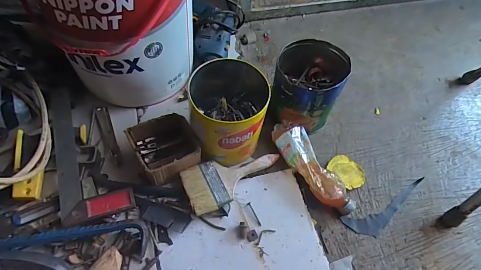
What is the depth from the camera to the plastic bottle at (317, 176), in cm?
63.3
